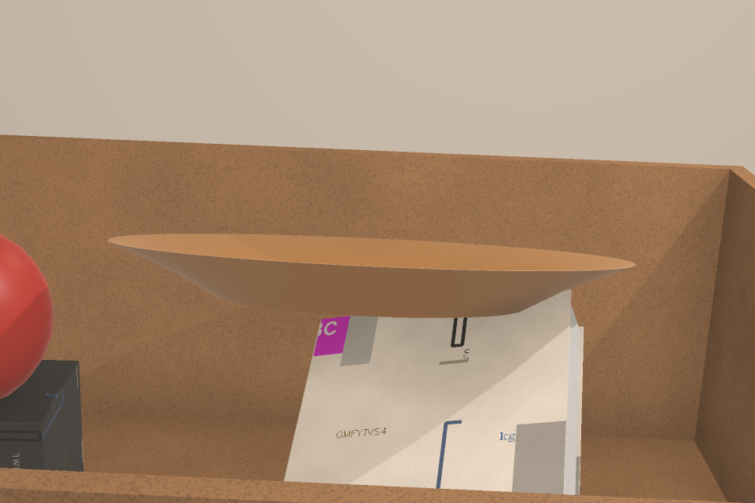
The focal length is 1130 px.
Q1. I'm wondering how far point column 369, row 220 is from the plate seen at column 369, row 280. No need to be exact.
A1. 0.24 metres

Q2. Point column 708, row 451 is how far from the camera? No need to be exact.
A2. 0.64 metres

Q3. Which has more distance from the camera: point column 369, row 220 or the plate seen at column 369, row 280?
A3. point column 369, row 220

Q4. Calculate the distance from point column 329, row 64 to point column 339, row 251. No need to be exact.
A4. 3.46 metres

Q5. From the camera, how far is point column 329, row 64? No need to be exact.
A5. 4.00 metres

Q6. i need the depth for point column 297, row 62
No need to be exact.
A6. 4.01 metres

Q7. From where the camera sits, does point column 721, row 216 lie nearer than point column 0, row 363? Reply YES or NO.
A7. NO

